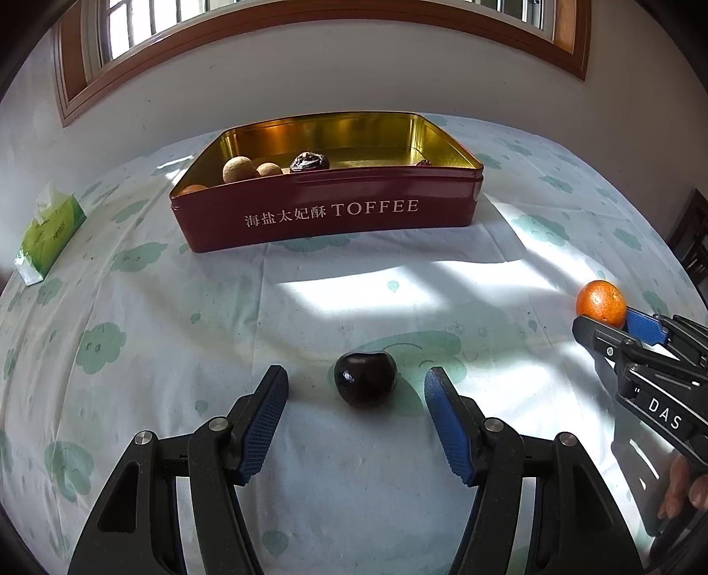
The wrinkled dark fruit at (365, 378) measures 1 inch across.
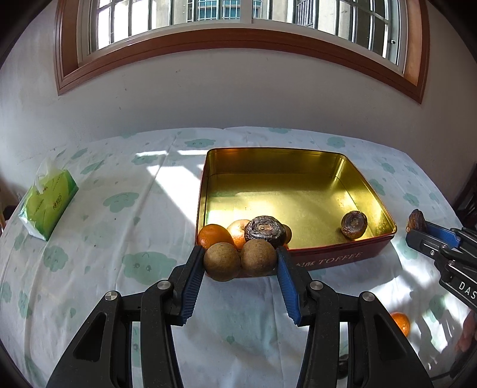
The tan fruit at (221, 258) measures 1 inch across.
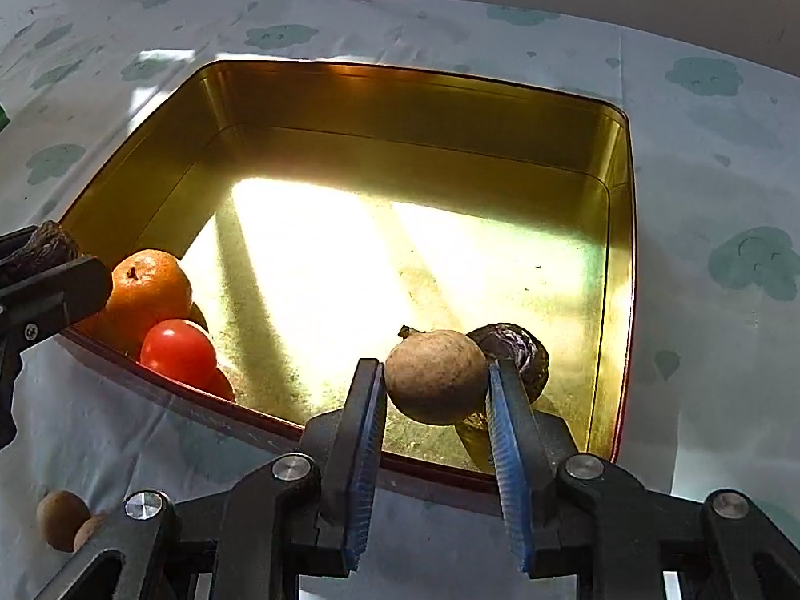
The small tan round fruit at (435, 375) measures 1 inch across.
